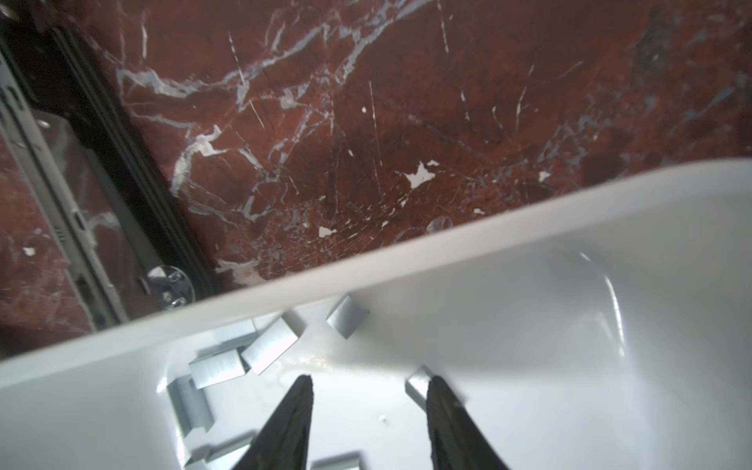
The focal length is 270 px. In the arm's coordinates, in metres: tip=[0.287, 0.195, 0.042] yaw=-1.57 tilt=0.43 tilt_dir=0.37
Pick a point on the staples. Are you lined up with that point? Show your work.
Staples: at (268, 346)
Where the gripper would land: (372, 351)
Offset right in the image ≈ -0.047 m
Offset up in the image ≈ 0.002 m
Image right, in the arm's axes = (cos(yaw), sin(yaw)) = (cos(-1.57), sin(-1.57)) = (0.001, -1.000)
Image up, in the arm's axes = (-sin(yaw), cos(yaw)) = (1.000, 0.001)
Move = offset right * image right + offset up * image up = -0.047 * (0.001, -1.000) + 0.002 * (1.000, 0.001) = (0.002, 0.047) m
New position = tip + move = (0.287, 0.195) + (0.002, 0.047) = (0.289, 0.242) m
Distance to move = sqrt(0.002^2 + 0.047^2) = 0.047 m
Lined up (within 0.02 m)? 0.047 >= 0.02, so no
